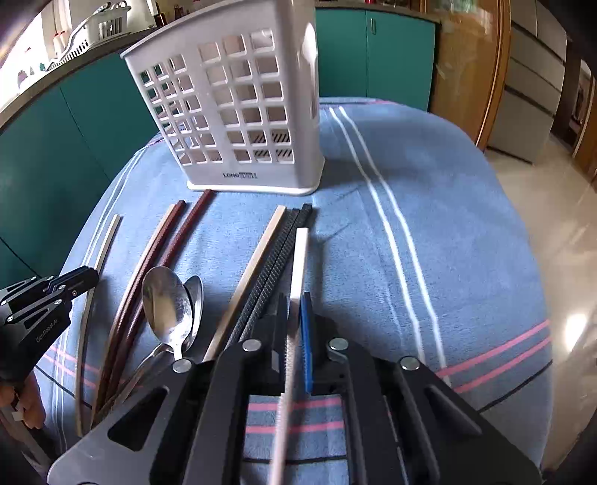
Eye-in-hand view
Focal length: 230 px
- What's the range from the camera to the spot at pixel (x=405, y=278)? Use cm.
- ~13.8 centimeters
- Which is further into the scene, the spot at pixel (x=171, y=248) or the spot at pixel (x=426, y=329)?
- The spot at pixel (x=171, y=248)
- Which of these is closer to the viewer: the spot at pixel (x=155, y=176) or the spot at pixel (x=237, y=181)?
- The spot at pixel (x=237, y=181)
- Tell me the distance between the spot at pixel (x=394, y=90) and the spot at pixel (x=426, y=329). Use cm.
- ~151.1 centimeters
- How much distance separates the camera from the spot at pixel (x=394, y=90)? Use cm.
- ~110.7 centimeters
